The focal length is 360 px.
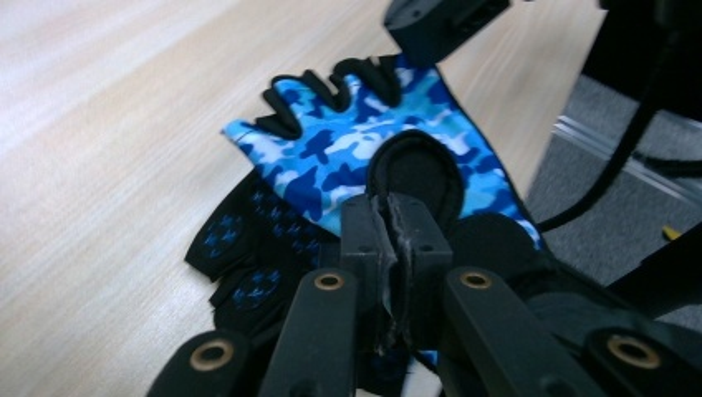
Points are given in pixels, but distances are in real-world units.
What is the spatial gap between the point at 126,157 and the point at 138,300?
0.062 meters

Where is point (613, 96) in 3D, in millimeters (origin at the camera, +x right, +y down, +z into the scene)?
(919, -358, 1249)

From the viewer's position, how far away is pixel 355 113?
13.5 centimetres

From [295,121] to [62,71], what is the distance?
12.6 centimetres

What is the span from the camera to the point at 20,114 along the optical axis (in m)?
0.152

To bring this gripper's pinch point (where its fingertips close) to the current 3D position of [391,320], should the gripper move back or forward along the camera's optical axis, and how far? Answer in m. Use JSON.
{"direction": "back", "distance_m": 0.034}

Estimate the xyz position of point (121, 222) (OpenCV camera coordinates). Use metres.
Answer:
(-0.088, 0.009, 0.137)

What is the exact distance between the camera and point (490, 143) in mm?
187

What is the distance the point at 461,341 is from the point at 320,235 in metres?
0.069

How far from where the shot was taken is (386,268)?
0.077 m

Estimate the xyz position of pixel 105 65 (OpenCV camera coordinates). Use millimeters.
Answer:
(-118, -64, 171)

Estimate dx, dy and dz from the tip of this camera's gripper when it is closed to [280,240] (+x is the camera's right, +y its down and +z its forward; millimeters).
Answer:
(-36, 8, 23)

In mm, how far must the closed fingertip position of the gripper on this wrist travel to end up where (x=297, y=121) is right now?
47

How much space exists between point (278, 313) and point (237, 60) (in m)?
0.136

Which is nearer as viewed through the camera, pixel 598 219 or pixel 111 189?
pixel 111 189

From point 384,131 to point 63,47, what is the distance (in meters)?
0.166

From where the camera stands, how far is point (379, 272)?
0.248 feet

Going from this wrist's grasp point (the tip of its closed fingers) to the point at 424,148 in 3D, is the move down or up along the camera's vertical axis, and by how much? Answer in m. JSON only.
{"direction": "up", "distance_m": 0.024}

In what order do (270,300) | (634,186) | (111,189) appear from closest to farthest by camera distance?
(270,300), (111,189), (634,186)

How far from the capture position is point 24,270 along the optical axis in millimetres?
124

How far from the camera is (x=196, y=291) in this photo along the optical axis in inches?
5.13

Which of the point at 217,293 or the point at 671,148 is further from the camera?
the point at 671,148

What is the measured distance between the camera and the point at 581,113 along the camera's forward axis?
1175mm

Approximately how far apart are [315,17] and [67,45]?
127 millimetres

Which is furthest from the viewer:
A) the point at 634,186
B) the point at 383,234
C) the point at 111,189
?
the point at 634,186

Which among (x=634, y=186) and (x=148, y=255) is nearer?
(x=148, y=255)

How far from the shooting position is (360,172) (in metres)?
0.103
